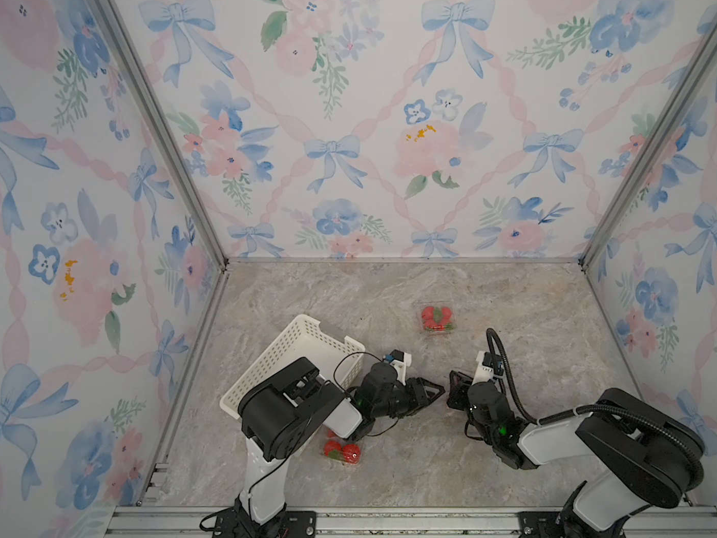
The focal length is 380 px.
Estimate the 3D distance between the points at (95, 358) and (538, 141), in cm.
109.5
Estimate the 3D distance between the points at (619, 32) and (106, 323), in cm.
118.1
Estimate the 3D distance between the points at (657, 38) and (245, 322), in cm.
117.0
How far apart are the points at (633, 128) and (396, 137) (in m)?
0.578
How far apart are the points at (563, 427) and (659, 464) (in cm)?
12.8
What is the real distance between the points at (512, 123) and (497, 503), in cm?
86.8
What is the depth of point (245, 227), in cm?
117.9
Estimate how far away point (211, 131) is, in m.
0.943
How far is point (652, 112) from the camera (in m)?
0.904
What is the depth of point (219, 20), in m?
0.769
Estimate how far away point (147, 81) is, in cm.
84.2
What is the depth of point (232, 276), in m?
1.212
